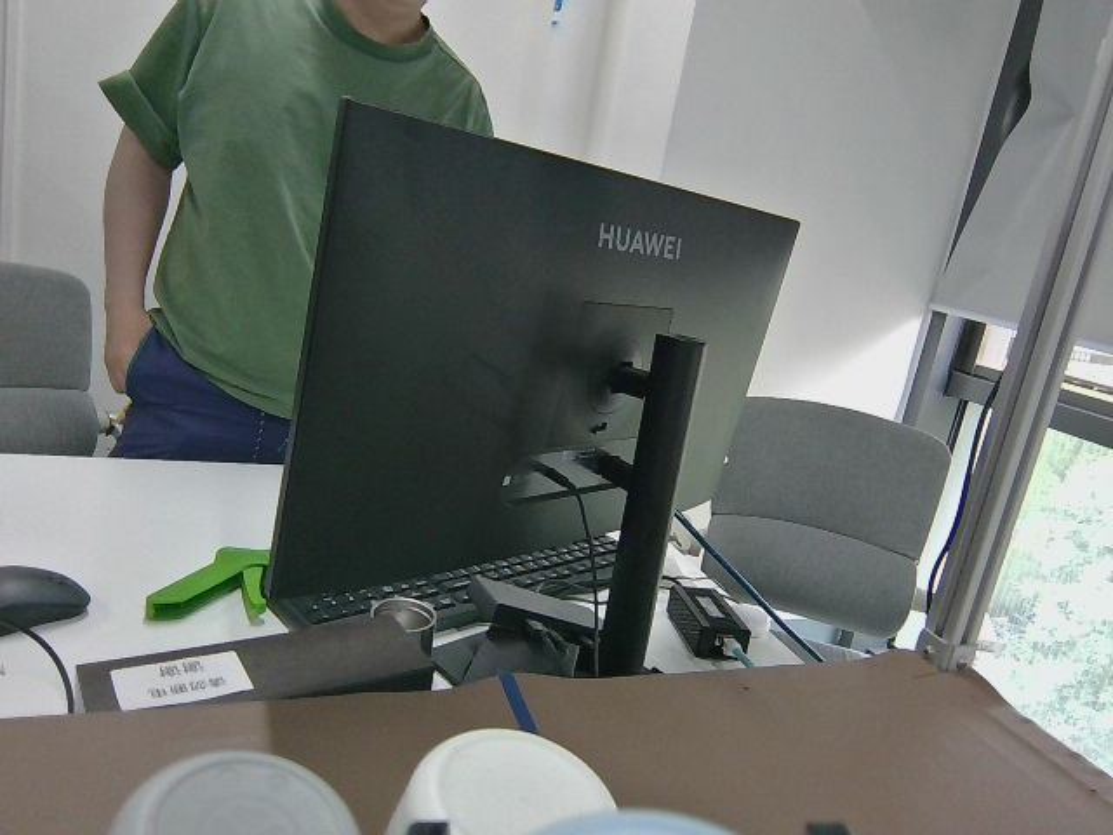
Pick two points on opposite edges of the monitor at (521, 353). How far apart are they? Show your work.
Physical span ≈ 31.1 cm
Endpoints: (467, 563), (571, 161)
Apparent span = sqrt((571 - 467)^2 + (563 - 161)^2) = 415 px
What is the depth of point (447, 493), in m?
0.587
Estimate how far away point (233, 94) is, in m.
0.999
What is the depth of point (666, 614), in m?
0.888
